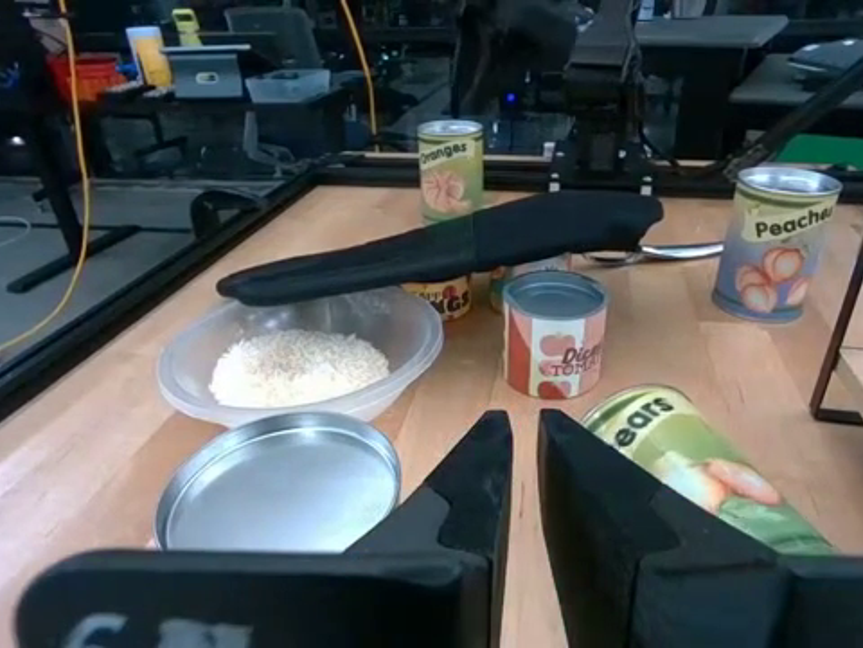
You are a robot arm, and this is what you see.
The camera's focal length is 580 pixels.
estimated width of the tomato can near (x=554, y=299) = 57 millimeters
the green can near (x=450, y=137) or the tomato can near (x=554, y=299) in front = the tomato can
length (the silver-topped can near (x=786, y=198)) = 112 millimeters
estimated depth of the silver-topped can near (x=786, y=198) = 388 millimeters
